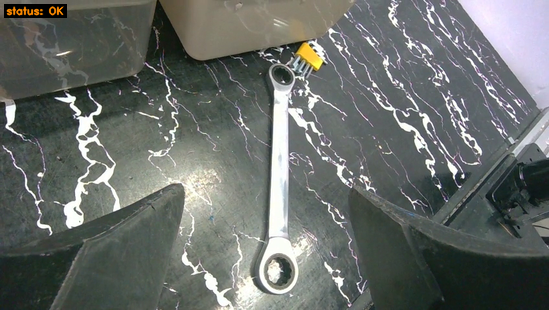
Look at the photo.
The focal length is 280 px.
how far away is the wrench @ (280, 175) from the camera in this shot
approx. 267 mm

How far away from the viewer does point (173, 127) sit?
approx. 249 mm

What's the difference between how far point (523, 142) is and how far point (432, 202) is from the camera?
approx. 138 mm

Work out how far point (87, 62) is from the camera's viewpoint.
approx. 202 mm

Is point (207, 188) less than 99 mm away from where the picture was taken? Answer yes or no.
no

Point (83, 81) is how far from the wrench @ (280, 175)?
approx. 182 mm

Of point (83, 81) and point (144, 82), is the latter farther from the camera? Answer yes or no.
yes

